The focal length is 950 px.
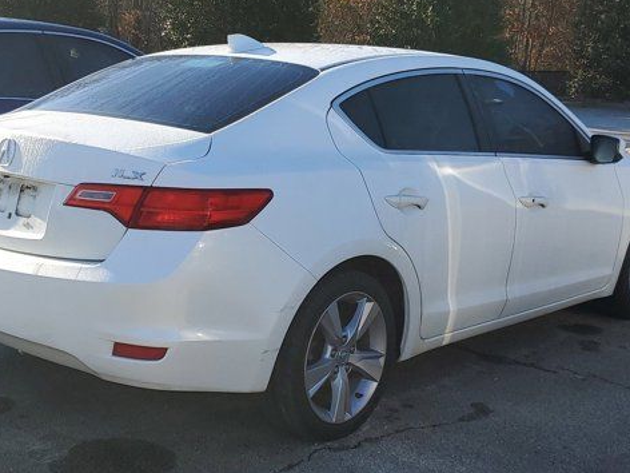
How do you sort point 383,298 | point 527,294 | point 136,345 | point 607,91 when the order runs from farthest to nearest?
point 607,91, point 527,294, point 383,298, point 136,345

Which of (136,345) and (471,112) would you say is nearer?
(136,345)

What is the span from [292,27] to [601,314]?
13.0m

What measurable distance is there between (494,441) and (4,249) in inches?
84.7

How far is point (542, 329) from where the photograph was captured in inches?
230

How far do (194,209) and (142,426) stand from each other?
3.69 ft

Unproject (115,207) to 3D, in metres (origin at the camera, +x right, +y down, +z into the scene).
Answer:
(-0.71, -0.10, 3.37)

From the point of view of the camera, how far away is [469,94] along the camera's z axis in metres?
4.75

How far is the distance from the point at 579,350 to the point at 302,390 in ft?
7.59

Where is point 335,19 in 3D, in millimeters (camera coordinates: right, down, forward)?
(718, -7546, 33279)

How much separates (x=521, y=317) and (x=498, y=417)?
0.80 meters

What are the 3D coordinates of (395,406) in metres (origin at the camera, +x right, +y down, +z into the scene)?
(0.37, 0.78, 4.39)

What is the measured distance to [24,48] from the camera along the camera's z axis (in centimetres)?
626

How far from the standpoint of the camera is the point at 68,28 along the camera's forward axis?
663 cm

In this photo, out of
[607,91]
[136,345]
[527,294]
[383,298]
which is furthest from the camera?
[607,91]

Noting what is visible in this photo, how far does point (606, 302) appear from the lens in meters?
6.06

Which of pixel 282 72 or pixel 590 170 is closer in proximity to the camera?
pixel 282 72

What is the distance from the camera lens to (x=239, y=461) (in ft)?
12.1

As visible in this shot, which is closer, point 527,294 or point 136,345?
point 136,345

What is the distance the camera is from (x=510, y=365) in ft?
16.7

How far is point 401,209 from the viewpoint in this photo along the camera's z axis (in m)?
4.04

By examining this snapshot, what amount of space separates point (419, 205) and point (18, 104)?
3.16 m

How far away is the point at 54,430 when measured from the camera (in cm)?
386
